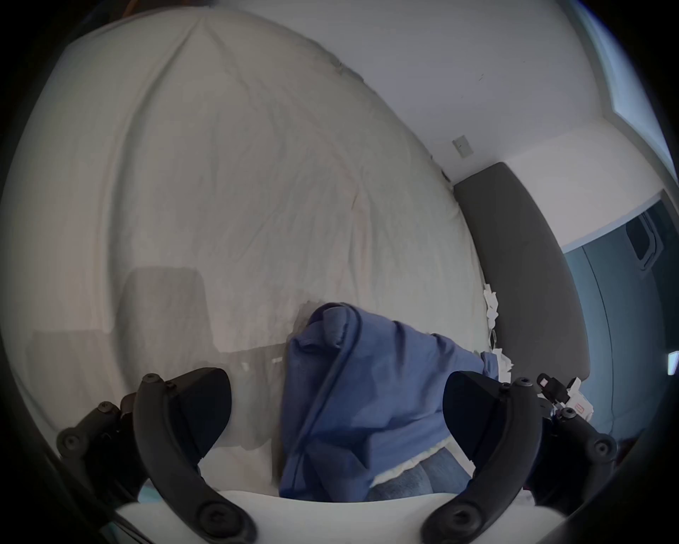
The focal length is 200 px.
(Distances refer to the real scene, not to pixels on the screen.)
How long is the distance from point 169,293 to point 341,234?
0.154 metres

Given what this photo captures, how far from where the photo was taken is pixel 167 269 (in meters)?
0.084

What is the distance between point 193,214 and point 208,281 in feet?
0.148

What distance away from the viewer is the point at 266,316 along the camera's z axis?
119mm

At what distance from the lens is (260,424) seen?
0.297 feet

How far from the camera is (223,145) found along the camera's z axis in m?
0.129

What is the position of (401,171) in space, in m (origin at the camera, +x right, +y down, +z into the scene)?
(0.149, -0.243, 0.432)

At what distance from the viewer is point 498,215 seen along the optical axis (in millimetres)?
968

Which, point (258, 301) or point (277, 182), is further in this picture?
point (277, 182)

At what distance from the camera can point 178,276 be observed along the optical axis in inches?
3.46

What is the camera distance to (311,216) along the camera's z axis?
174mm

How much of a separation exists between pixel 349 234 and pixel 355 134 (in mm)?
256

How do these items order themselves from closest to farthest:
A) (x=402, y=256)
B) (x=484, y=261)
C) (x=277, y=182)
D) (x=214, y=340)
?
1. (x=214, y=340)
2. (x=277, y=182)
3. (x=402, y=256)
4. (x=484, y=261)

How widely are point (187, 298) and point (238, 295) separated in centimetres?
3.1

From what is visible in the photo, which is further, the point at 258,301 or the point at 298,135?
the point at 298,135

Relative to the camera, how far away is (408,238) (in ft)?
1.019

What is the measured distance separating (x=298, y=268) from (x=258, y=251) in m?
0.032

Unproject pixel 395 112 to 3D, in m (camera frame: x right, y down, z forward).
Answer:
(0.352, -1.008, 0.976)

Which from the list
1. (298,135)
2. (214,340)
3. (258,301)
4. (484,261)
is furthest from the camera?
(484,261)

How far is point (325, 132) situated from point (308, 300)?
0.248 m

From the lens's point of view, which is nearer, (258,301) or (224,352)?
(224,352)

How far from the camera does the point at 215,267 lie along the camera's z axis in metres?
0.105

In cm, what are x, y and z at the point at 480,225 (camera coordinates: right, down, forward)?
(88.8, -29.8, 105.3)
